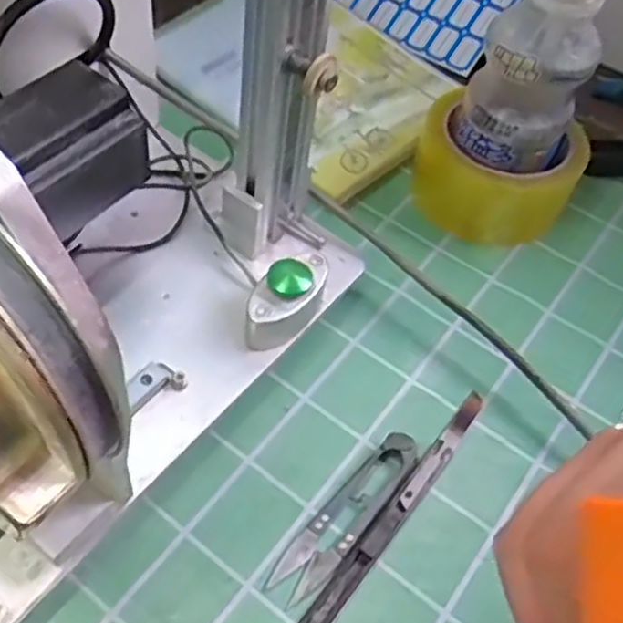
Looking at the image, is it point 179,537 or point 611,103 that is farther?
point 611,103

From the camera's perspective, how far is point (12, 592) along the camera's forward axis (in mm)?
288

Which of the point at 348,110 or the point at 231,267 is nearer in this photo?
the point at 231,267

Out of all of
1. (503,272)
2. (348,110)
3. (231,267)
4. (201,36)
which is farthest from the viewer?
(201,36)

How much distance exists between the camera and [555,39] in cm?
39.2

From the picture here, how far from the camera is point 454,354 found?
0.42 m

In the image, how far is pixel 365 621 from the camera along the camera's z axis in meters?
0.32

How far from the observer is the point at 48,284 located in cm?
18.8

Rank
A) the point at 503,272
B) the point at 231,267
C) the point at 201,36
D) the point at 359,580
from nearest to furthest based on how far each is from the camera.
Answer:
the point at 359,580 → the point at 231,267 → the point at 503,272 → the point at 201,36

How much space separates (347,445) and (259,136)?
0.17 meters

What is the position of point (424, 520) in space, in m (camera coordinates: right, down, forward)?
(0.055, 0.103, 0.356)

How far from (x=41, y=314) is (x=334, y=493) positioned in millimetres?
217

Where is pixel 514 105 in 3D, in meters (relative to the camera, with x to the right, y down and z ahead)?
(0.115, -0.117, 0.418)

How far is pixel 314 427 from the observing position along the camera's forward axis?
38.2cm

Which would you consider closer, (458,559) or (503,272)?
(458,559)

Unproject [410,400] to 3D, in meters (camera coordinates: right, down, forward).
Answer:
(0.053, 0.048, 0.393)

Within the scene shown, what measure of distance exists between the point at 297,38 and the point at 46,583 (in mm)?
261

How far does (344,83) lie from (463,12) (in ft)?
0.46

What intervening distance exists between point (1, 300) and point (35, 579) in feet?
0.58

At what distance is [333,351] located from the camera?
0.41m

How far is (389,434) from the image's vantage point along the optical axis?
14.61 inches

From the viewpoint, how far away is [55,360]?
17.8cm

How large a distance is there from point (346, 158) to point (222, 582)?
0.28 m
